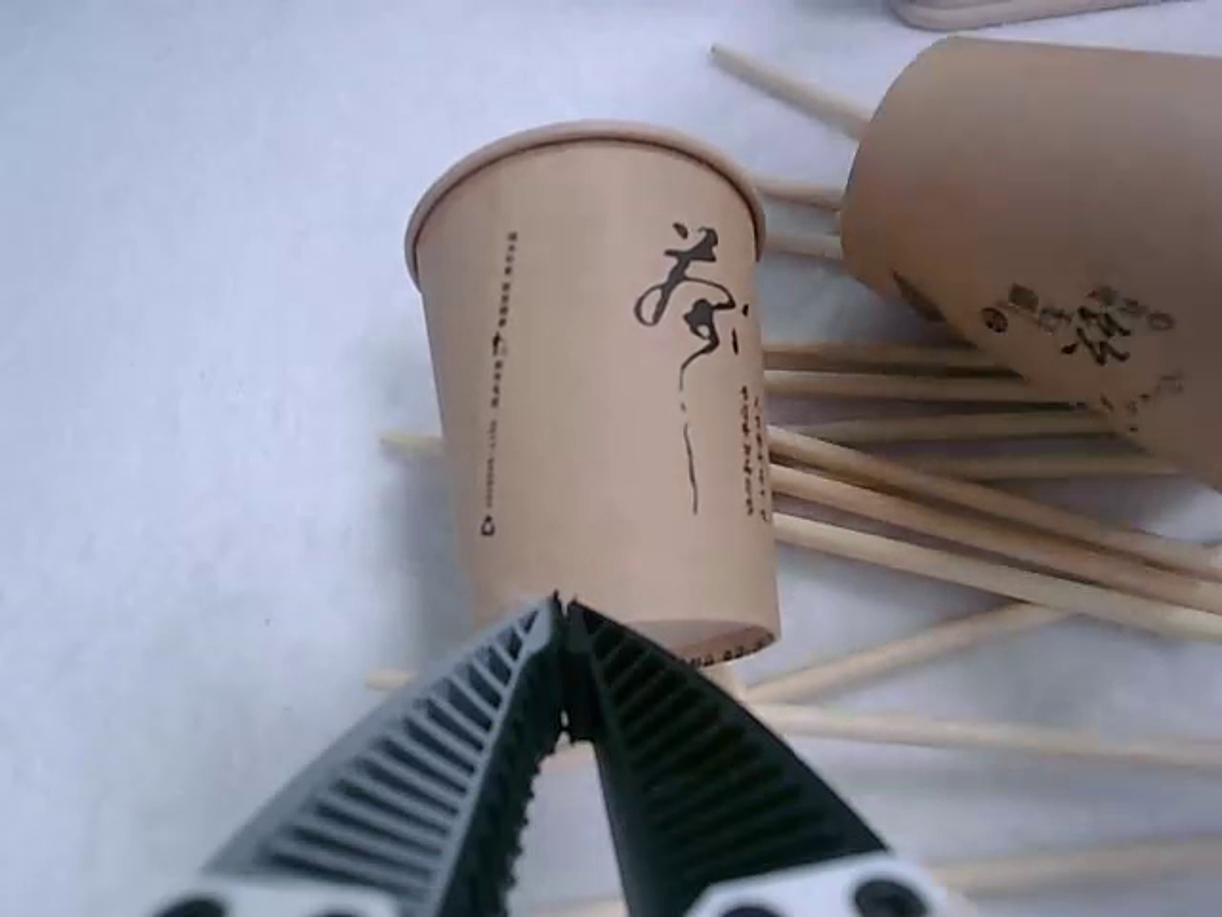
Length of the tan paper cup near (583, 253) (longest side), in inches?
3 inches.
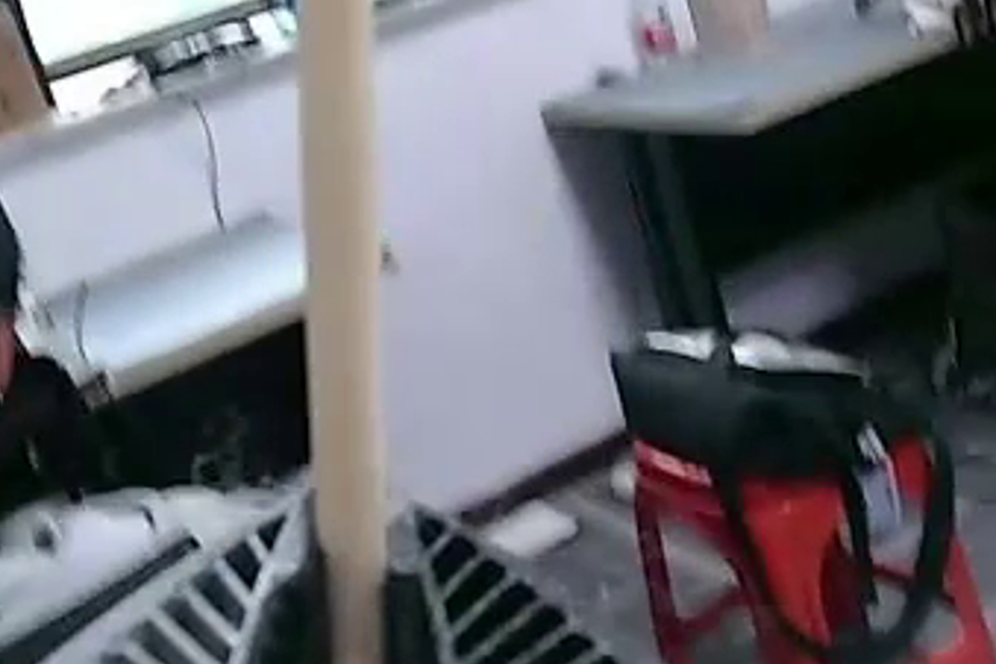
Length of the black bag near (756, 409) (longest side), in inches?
15 inches.
